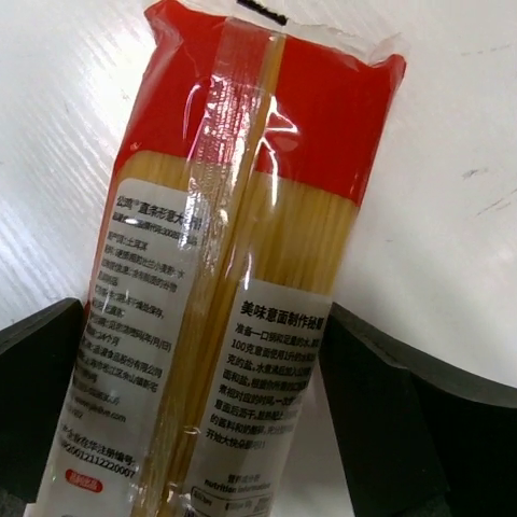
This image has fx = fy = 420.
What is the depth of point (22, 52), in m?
0.134
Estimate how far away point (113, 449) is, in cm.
11.9
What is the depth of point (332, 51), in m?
0.115
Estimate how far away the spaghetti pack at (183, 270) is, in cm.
12.2
